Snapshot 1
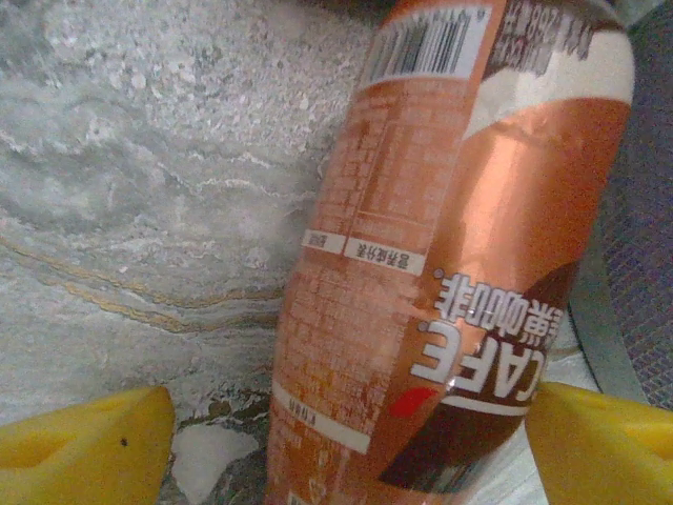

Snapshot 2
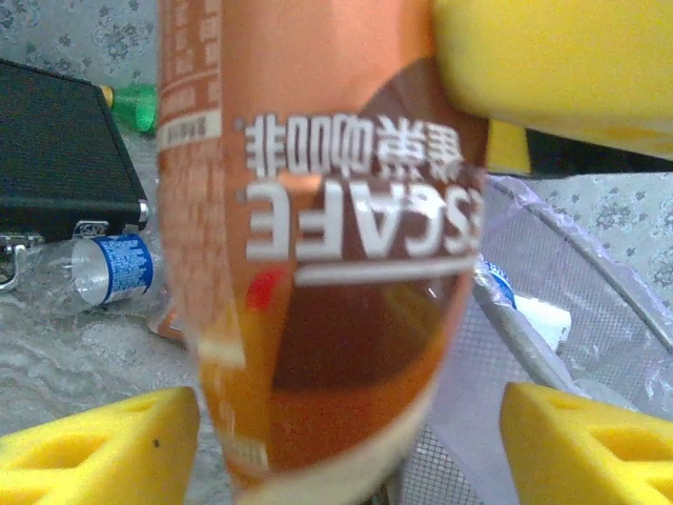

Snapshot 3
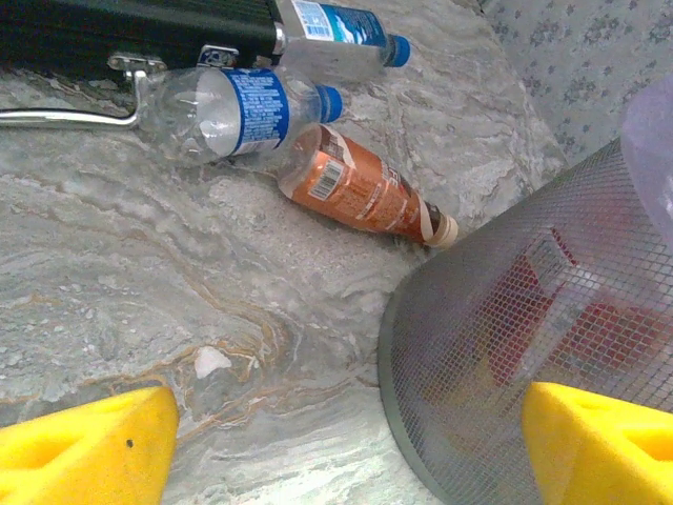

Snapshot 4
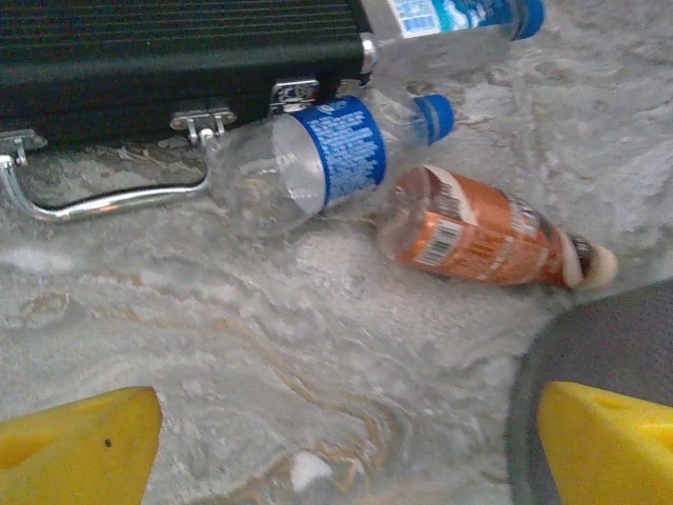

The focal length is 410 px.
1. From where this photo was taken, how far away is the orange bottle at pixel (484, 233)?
about 22.0 cm
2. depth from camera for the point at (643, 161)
about 35.7 cm
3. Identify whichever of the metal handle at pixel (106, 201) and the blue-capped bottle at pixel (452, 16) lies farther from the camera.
the blue-capped bottle
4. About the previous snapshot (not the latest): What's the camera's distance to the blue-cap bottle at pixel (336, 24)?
about 35.2 cm
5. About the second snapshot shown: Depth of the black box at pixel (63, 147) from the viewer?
about 37.7 cm
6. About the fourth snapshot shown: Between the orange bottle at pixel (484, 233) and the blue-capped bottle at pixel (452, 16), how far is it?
about 15.0 cm
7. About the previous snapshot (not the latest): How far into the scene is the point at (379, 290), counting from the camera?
about 33.9 cm
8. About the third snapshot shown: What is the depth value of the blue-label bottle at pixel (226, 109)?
about 26.0 cm
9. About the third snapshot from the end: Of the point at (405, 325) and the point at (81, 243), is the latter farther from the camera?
yes
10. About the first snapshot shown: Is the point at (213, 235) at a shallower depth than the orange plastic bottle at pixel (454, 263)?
no
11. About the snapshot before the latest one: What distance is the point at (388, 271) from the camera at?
about 35.1 cm
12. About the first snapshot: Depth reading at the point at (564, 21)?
about 6.9 cm
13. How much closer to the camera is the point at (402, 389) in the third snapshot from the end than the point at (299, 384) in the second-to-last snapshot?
21.1 cm
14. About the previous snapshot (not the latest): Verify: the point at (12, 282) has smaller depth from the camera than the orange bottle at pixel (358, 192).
yes
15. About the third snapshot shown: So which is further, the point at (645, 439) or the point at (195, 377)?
the point at (195, 377)
